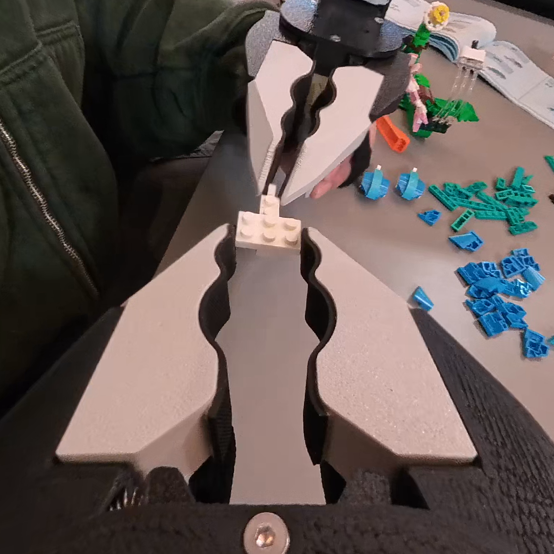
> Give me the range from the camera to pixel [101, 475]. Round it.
Around 6 centimetres.
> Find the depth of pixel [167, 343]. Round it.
Around 9 centimetres.
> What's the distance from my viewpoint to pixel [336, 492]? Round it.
Around 22 centimetres.
